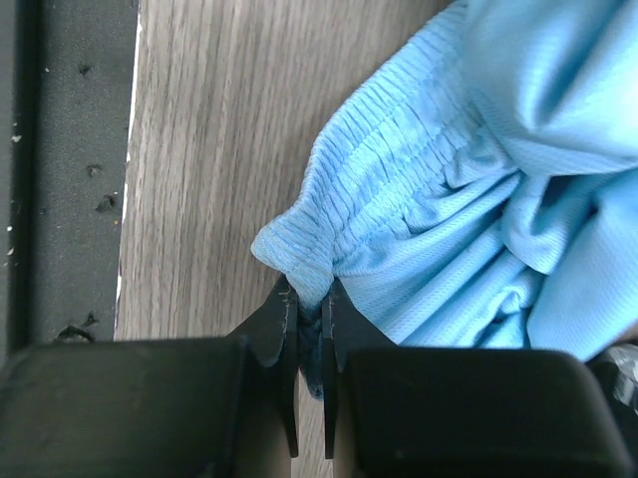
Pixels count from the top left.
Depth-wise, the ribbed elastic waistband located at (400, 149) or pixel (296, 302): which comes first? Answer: pixel (296, 302)
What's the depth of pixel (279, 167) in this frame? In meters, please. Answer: 0.149 m
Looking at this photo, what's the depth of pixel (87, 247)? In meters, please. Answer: 0.145 m
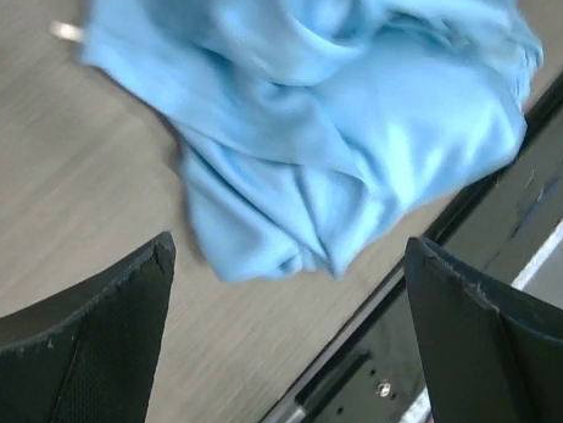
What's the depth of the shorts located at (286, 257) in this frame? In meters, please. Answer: 0.292 m
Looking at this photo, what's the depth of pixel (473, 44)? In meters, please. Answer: 0.286 m
